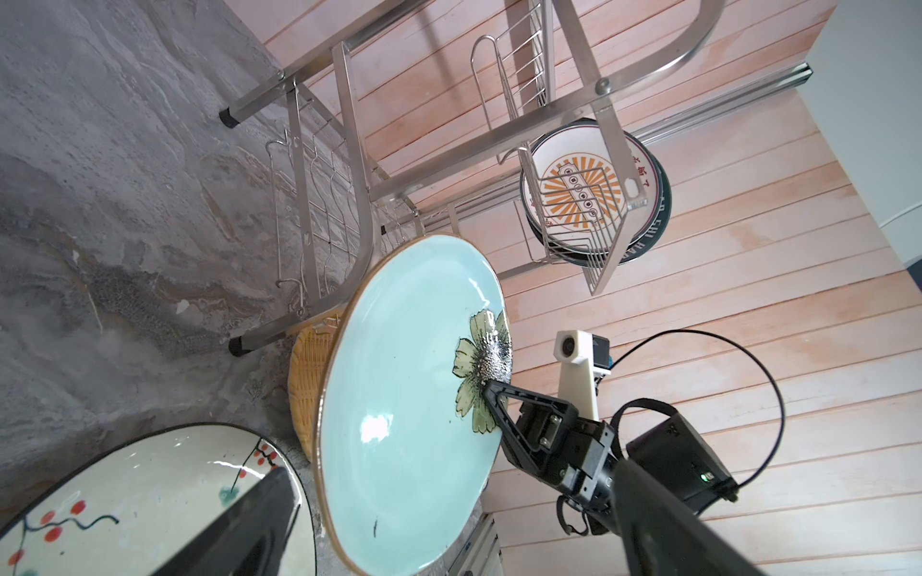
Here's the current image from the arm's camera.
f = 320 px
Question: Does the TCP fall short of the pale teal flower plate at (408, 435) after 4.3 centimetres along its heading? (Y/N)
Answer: Y.

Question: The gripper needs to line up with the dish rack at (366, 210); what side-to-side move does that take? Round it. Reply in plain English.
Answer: The horizontal offset in the image from the tool tip to the dish rack at (366, 210) is 6 centimetres to the left.

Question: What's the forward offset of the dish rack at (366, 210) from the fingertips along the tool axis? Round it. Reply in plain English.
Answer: Depth-wise, along the approach, the dish rack at (366, 210) lies in front of the fingers by 18 centimetres.

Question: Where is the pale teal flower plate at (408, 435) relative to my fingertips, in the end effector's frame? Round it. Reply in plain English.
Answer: Using the gripper's own axes, the move from the fingertips to the pale teal flower plate at (408, 435) is 3 centimetres to the left, 8 centimetres down and 9 centimetres forward.

